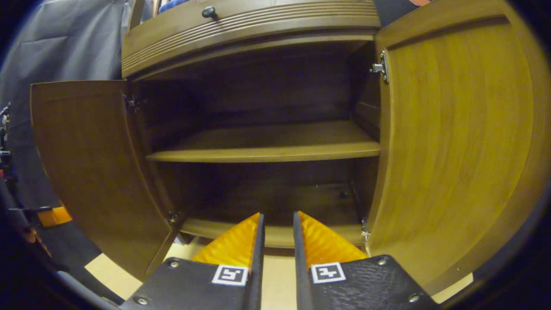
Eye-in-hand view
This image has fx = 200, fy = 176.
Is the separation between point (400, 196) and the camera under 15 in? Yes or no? Yes.
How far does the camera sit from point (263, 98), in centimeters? 56.1 cm.
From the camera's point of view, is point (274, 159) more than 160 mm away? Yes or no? Yes.
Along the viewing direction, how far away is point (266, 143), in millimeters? 389 mm.
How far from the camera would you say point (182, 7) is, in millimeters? 228 mm.
